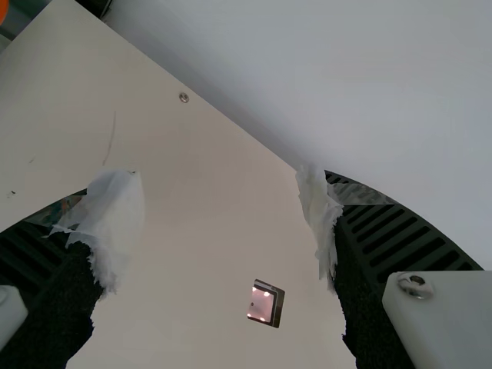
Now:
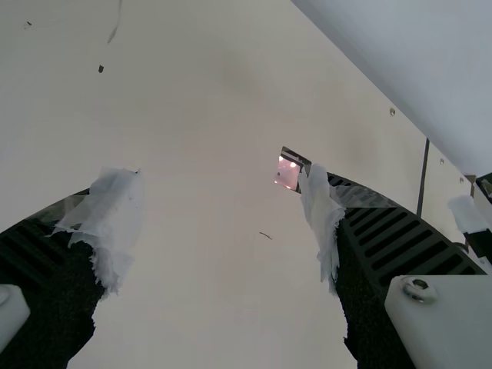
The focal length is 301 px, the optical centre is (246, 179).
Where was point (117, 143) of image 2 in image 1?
hidden
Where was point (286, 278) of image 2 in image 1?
out of view
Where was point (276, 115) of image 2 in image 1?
[248, 248]
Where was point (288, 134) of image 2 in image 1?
[261, 265]
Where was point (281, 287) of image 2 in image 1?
out of view
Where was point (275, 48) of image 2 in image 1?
[247, 184]
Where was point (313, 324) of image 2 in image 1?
out of view
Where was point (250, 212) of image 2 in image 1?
[220, 356]
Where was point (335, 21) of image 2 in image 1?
[302, 153]
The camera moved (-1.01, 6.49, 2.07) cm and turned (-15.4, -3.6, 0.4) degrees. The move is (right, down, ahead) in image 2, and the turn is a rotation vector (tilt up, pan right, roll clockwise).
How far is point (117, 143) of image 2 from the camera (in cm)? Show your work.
Match in image 1: hidden, so can't triangulate
Estimated depth ~ 27.3 cm
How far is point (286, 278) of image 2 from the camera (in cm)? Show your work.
Match in image 1: out of view, so can't triangulate
Estimated depth ~ 39.8 cm
